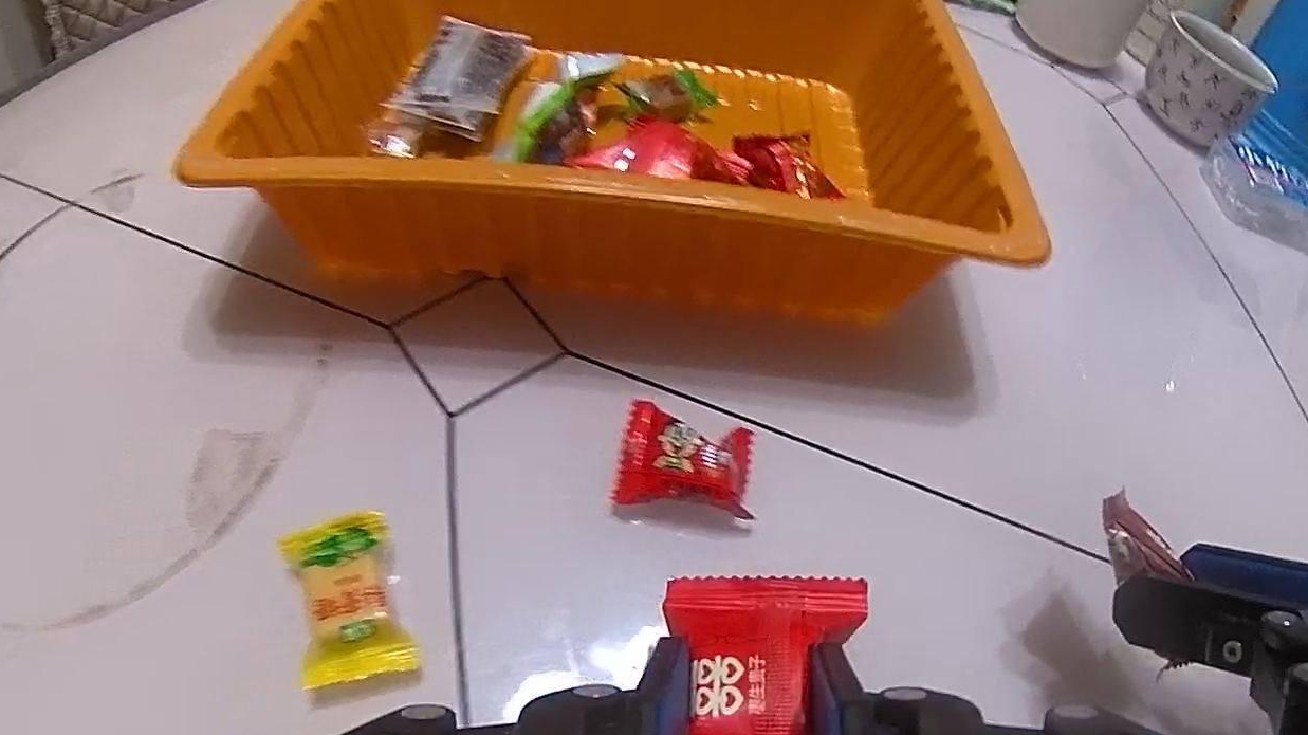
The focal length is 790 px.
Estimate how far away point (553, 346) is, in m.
0.253
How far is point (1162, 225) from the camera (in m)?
0.378
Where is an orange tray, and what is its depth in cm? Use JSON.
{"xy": [669, 263], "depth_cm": 25.2}
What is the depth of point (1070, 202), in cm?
36.6
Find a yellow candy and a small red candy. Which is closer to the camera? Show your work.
Yellow candy: at (347, 600), depth ≈ 18.3 cm
Small red candy: at (682, 464), depth ≈ 22.0 cm
Comparison: 18.3 < 22.0
Closer to the camera: yellow candy
